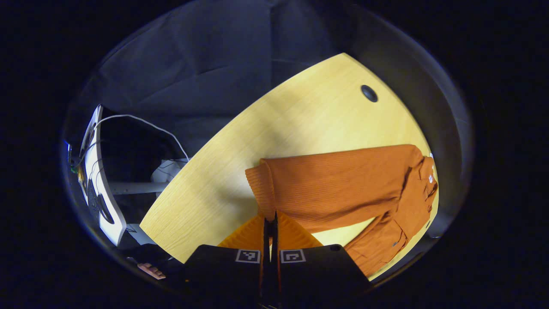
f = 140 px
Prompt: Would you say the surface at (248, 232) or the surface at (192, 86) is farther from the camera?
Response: the surface at (192, 86)

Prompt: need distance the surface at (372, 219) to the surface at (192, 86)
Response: 68.0 cm

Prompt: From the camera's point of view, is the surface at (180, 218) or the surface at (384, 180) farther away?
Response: the surface at (384, 180)

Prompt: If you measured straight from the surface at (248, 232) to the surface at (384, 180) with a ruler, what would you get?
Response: 26.3 cm

